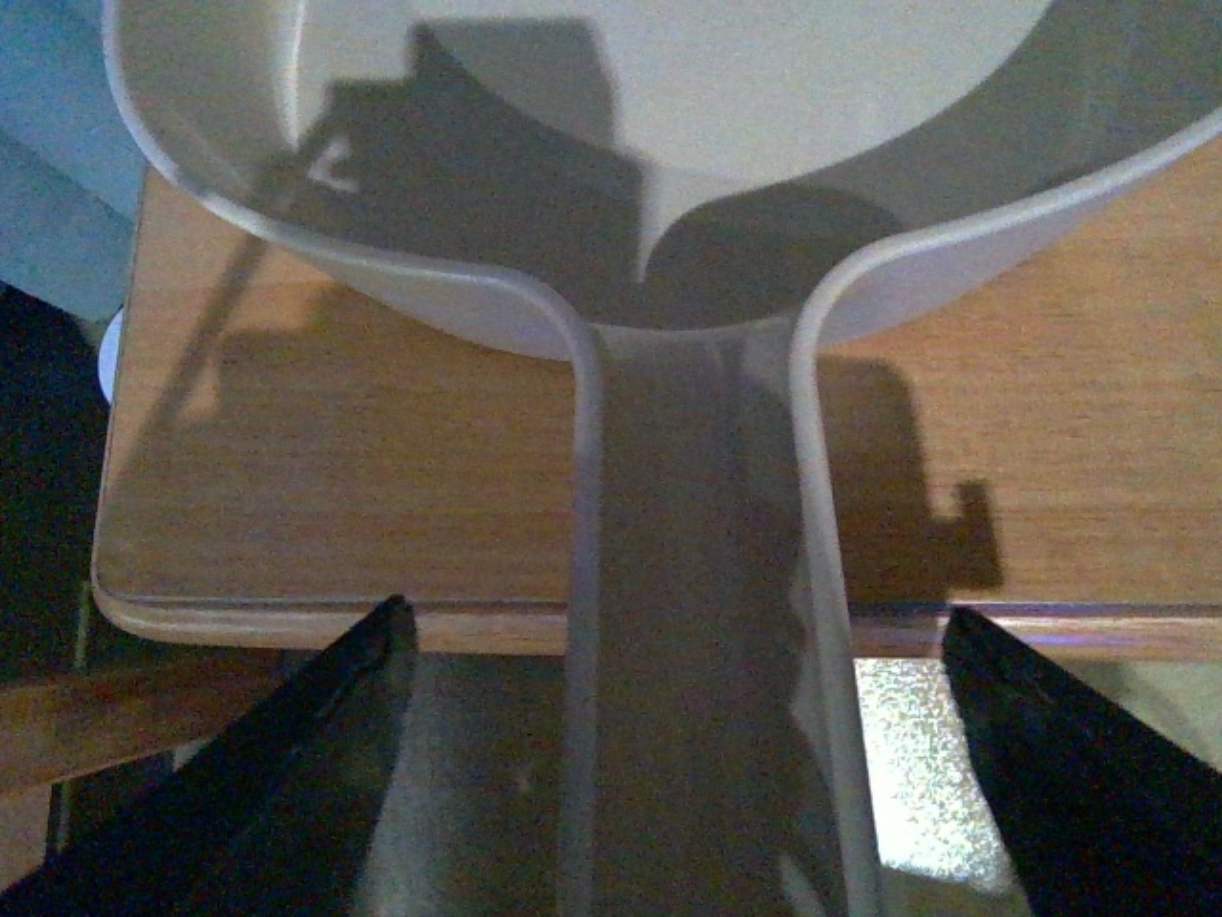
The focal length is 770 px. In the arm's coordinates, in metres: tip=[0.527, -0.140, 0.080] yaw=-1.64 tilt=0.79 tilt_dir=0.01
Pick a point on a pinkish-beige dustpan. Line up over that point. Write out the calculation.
Pinkish-beige dustpan: at (764, 113)
Where the gripper would land: (670, 646)
Error right in the image ~ 0.022 m
Error up in the image ~ 0.119 m
Image right, in the arm's axes = (cos(yaw), sin(yaw)) = (cos(-1.64), sin(-1.64)) = (-0.069, -0.998)
Image up, in the arm's axes = (-sin(yaw), cos(yaw)) = (0.998, -0.069)
Move = error right * image right + error up * image up = 0.022 * (-0.069, -0.998) + 0.119 * (0.998, -0.069) = (0.117, -0.030) m
Target = tip + move = (0.527, -0.140) + (0.117, -0.030) = (0.644, -0.170) m
Length of the move = sqrt(0.117**2 + (-0.030)**2) = 0.121 m
Lined up before moving (within 0.02 m)? 0.121 >= 0.02, so no
